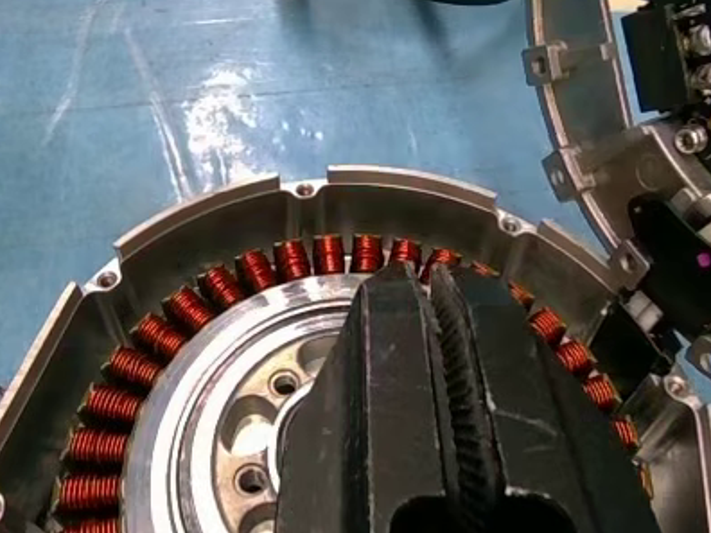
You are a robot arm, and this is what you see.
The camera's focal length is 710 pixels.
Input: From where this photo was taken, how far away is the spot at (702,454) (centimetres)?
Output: Roughly 9.9 centimetres
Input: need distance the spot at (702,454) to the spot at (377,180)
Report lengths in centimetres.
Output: Roughly 6.6 centimetres
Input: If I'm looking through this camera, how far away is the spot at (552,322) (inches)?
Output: Roughly 4.7 inches
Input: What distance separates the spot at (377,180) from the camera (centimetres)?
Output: Roughly 12.6 centimetres
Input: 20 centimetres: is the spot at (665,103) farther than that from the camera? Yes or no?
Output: No
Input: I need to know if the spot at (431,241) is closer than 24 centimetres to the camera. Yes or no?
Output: Yes
